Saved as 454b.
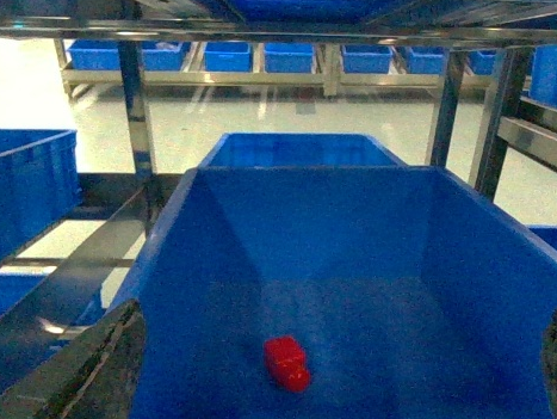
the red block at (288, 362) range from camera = 476 millimeters
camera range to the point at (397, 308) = 629 millimeters
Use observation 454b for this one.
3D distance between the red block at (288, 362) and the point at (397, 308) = 212 millimeters
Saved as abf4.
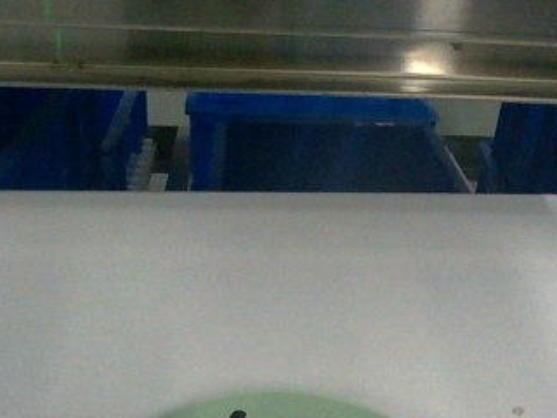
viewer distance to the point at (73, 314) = 351 millimeters
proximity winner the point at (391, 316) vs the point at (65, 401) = the point at (65, 401)
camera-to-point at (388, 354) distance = 340 millimeters
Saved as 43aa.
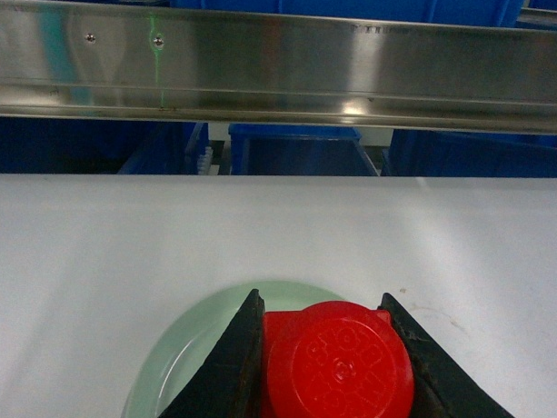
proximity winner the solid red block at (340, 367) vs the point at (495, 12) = the solid red block at (340, 367)
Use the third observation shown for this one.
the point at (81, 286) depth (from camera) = 308 millimeters
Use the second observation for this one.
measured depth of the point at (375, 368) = 332 millimeters
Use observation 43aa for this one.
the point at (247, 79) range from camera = 338 millimeters
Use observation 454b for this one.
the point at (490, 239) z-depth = 491 millimeters
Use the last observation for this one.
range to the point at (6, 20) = 303 millimeters
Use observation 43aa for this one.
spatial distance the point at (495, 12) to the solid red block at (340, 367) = 368 millimeters
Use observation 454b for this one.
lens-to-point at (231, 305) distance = 632 millimeters
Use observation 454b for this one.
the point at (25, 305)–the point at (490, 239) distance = 525 millimeters
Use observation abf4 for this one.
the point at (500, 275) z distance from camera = 392 millimeters
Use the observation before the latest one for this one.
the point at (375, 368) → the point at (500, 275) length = 108 millimeters
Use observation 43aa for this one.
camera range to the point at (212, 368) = 68 millimeters
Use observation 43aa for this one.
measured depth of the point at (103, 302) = 296 millimeters
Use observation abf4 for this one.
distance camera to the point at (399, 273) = 389 millimeters
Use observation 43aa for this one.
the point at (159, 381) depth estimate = 243 millimeters
